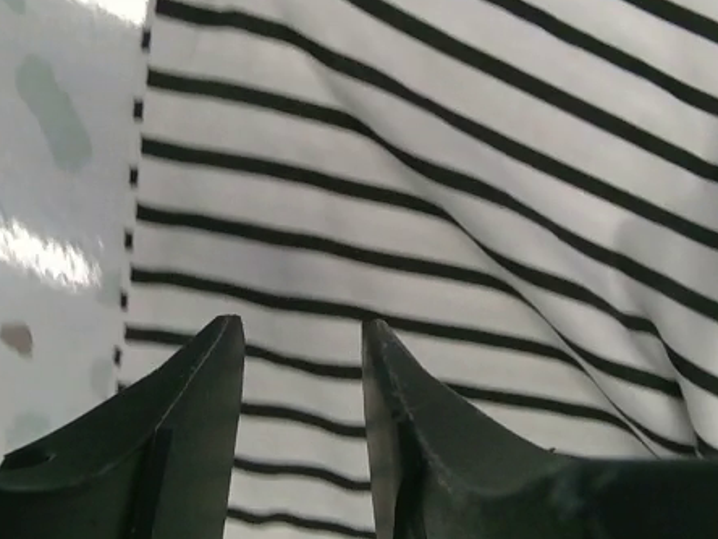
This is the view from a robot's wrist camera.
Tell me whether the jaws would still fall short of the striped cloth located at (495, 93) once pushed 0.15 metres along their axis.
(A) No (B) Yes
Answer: (A) No
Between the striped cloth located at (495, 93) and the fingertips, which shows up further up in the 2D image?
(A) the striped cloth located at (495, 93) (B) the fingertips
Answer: (A) the striped cloth located at (495, 93)
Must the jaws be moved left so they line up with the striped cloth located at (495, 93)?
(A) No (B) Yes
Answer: (A) No
